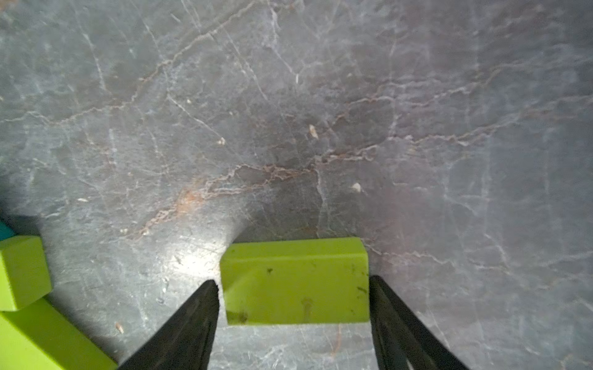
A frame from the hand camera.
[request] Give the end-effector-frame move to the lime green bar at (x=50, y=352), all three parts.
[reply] 11.8 centimeters to the left, 2.9 centimeters down, 0.8 centimeters back
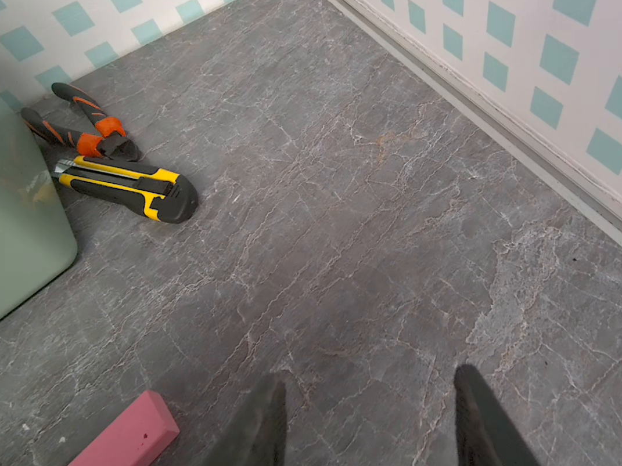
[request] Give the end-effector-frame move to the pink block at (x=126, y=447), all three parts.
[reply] 13.5 centimeters to the left, 13.2 centimeters down, 6.8 centimeters forward
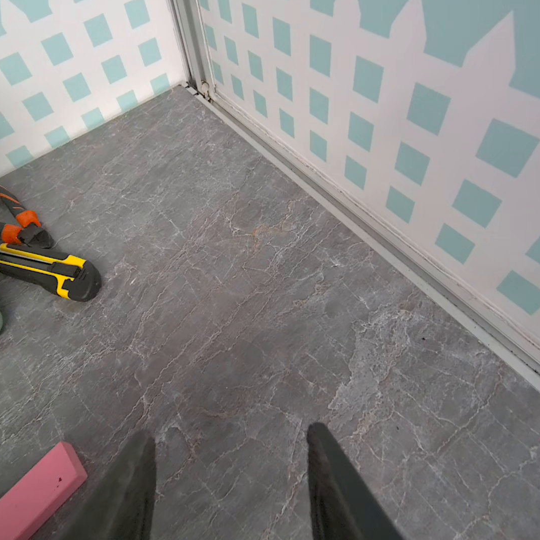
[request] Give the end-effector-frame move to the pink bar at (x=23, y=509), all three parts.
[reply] 13.6 centimeters to the left, 14.6 centimeters down, 6.8 centimeters forward
